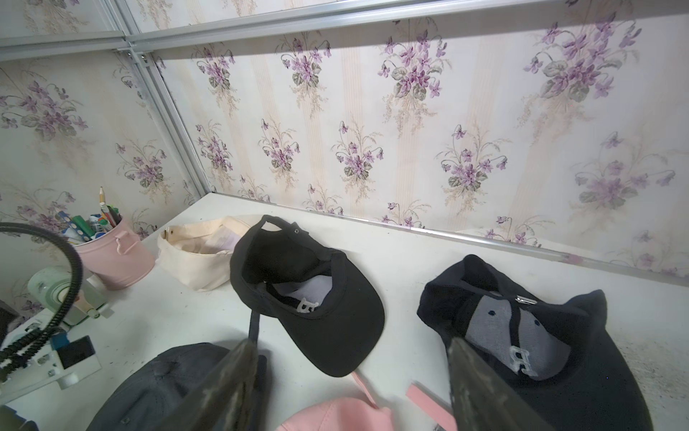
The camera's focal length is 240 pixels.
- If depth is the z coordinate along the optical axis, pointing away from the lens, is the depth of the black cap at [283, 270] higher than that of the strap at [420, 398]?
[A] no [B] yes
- [B] yes
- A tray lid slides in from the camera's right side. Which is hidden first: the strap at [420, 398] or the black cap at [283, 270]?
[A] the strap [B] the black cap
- [A] the strap
